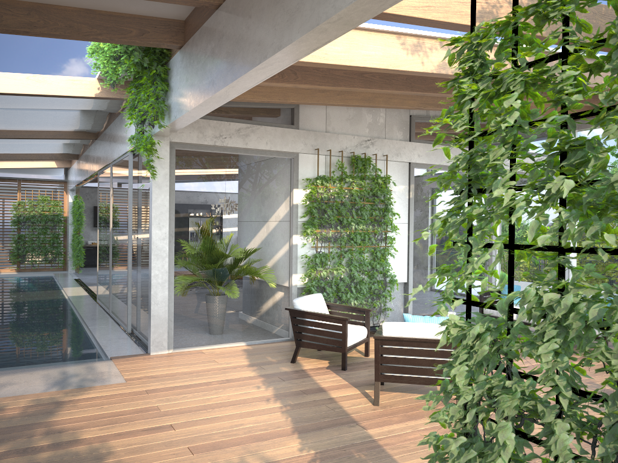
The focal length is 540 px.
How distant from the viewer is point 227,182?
7.10 metres

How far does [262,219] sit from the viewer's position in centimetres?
734

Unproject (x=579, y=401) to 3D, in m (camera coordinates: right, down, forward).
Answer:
(0.82, 0.52, 1.63)

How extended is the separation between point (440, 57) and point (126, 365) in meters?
4.91

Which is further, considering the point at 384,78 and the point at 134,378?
the point at 384,78

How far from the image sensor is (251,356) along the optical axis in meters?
6.58

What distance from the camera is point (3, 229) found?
22.6 m

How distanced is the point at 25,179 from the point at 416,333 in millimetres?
16897

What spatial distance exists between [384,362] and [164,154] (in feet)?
12.2

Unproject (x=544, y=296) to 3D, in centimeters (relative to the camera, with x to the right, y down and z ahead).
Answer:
(75, 21, 170)

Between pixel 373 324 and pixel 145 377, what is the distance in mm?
3618

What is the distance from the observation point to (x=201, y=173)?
6928 millimetres

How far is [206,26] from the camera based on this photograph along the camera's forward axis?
469 cm

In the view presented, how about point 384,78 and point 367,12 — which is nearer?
point 367,12

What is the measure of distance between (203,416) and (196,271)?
270 cm

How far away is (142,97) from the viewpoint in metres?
6.05

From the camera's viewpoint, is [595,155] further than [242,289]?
No

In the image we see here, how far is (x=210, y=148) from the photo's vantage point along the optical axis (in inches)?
273

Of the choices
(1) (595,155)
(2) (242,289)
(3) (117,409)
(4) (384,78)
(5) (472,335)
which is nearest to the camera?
(1) (595,155)

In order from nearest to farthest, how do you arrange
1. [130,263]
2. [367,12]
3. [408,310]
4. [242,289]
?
[367,12] → [242,289] → [130,263] → [408,310]

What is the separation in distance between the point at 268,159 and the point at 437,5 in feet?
12.2

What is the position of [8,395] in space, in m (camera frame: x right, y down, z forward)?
(-2.81, 1.53, 4.99)

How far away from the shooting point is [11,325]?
8809 millimetres
